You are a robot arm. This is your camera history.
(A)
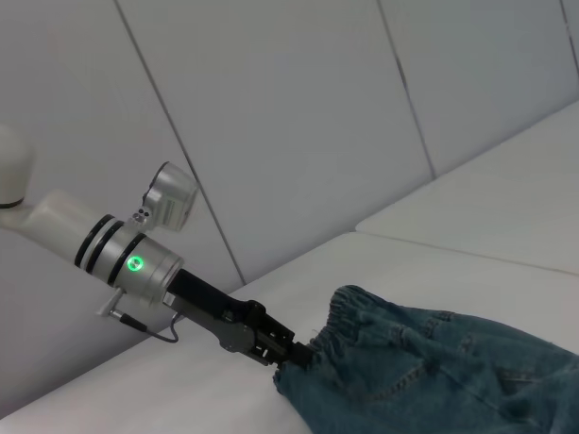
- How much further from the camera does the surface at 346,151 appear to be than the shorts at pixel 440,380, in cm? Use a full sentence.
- From the camera, the surface at 346,151 is more distant than the shorts at pixel 440,380 by 49.2 centimeters.
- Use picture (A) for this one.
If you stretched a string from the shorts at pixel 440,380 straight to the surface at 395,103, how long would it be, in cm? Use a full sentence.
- A straight line from the shorts at pixel 440,380 to the surface at 395,103 would be 61.1 centimeters long.
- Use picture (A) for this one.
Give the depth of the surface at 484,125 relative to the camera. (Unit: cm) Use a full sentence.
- The camera depth at the surface at 484,125 is 105.4 centimeters.
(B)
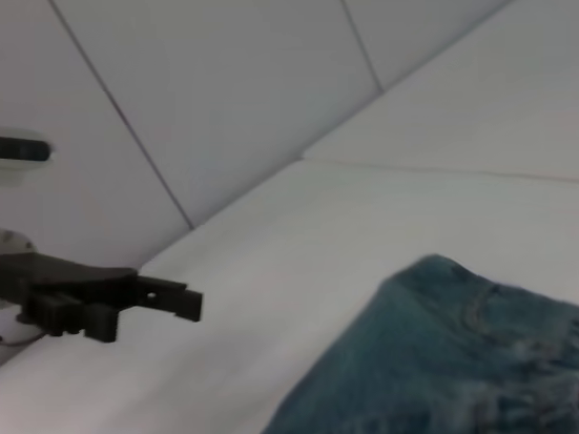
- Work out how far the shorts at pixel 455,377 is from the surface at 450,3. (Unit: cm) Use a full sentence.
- The shorts at pixel 455,377 and the surface at 450,3 sit about 87.3 centimeters from each other.
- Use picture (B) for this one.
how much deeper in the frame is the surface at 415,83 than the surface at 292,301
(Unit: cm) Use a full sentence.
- Behind the surface at 292,301, at a greater camera distance, sits the surface at 415,83, by 43.4 centimeters.
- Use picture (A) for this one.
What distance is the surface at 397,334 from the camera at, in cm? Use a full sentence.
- In camera coordinates, the surface at 397,334 has a depth of 51.8 centimeters.
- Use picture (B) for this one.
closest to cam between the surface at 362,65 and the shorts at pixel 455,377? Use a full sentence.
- When the surface at 362,65 and the shorts at pixel 455,377 are compared by distance to the camera, the closer is the shorts at pixel 455,377.
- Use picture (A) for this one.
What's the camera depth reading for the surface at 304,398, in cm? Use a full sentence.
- From where the picture was taken, the surface at 304,398 is about 49.6 centimeters away.
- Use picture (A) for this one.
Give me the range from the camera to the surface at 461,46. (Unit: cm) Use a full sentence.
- Along the camera's viewing axis, the surface at 461,46 is 100.6 centimeters out.
